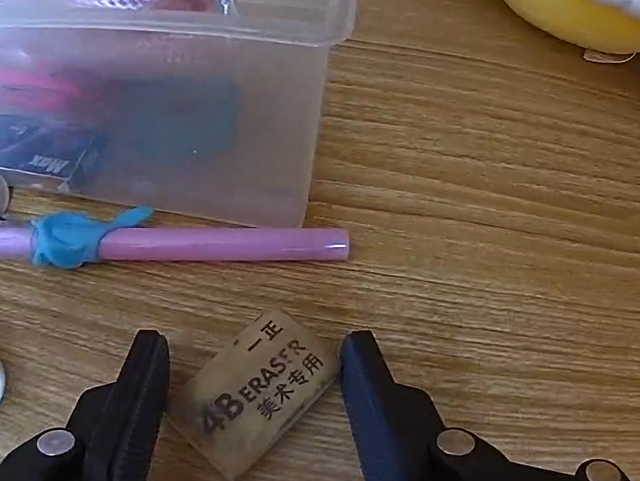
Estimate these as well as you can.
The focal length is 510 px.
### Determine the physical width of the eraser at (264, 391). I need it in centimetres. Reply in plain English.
The breadth of the eraser at (264, 391) is about 2.6 cm.

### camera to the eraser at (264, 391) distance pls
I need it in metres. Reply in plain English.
The z-distance from the camera to the eraser at (264, 391) is 0.122 m.

